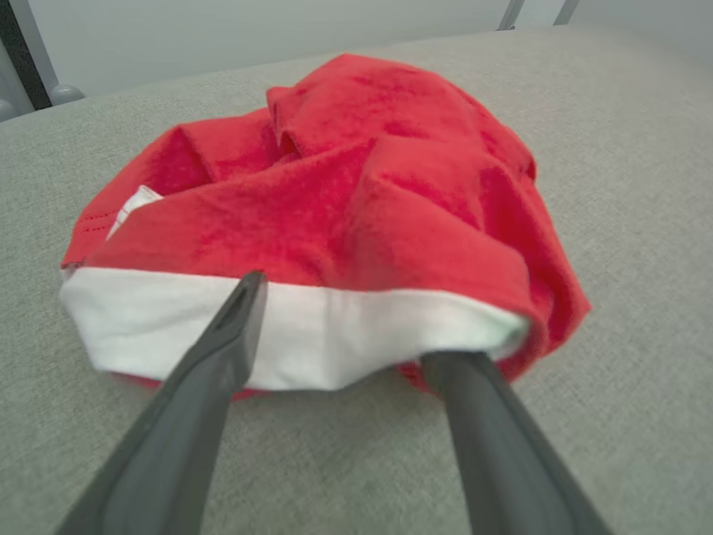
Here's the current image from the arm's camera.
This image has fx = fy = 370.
The grey seat at pixel <685, 224> appears at a camera distance of 10 in.
The distance from the camera to the spot at <24, 173> is 8 in.
In camera coordinates, the spot at <97, 321> has a depth of 4 in.
Judging by eye, the spot at <172, 220> is 5 in from the camera.
Checking the spot at <29, 142> against the spot at <577, 84>, the farther from the camera turns out to be the spot at <577, 84>.
Straight-line distance, the grey seat at pixel <685, 224> to the spot at <24, 173>: 17 in.
